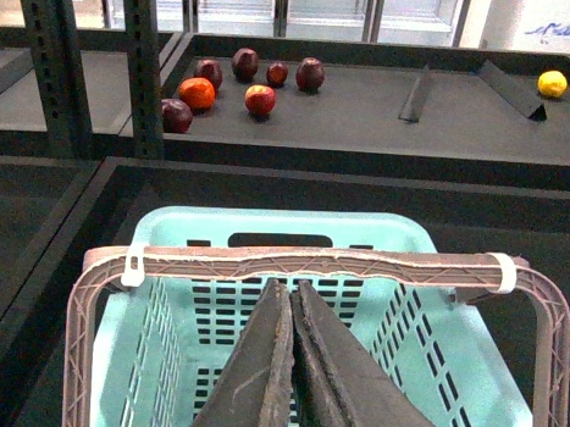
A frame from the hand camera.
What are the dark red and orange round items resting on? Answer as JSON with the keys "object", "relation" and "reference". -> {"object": "dark red and orange round items", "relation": "on", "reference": "dark grey surface"}
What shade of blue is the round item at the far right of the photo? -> It's yellow, not blue.
Could you check which is nearer to the camera, the handle bar located at (341, 261) or the basket located at (217, 227)? Tell me briefly. -> The handle bar is the nearer one.
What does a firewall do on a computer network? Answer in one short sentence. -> It filters network traffic to block unwanted connections.
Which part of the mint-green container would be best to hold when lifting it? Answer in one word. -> Handle
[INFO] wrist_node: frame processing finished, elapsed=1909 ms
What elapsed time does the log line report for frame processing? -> 1909 ms
